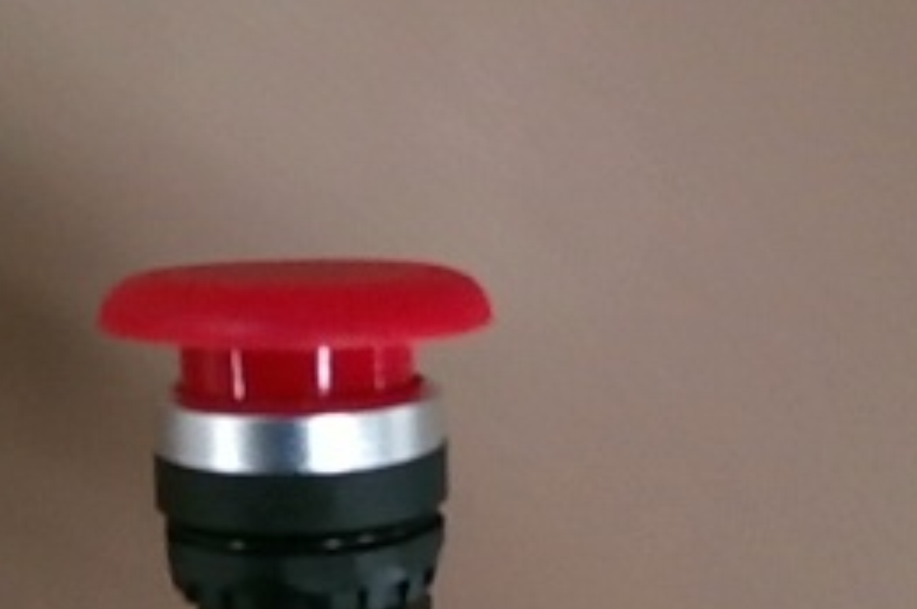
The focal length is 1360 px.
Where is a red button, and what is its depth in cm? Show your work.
Pixel: (278, 334)
Edge pixels: (113, 336), (460, 336)
Size in the image = 460 - 113 = 347 px
True size ≈ 3.4 cm
Depth = focal length * true size / size in the image = 1360 * 3.4 / 347 = 13.3 cm
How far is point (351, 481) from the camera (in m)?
0.12
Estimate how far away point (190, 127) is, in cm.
31.8
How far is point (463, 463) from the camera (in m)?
0.34
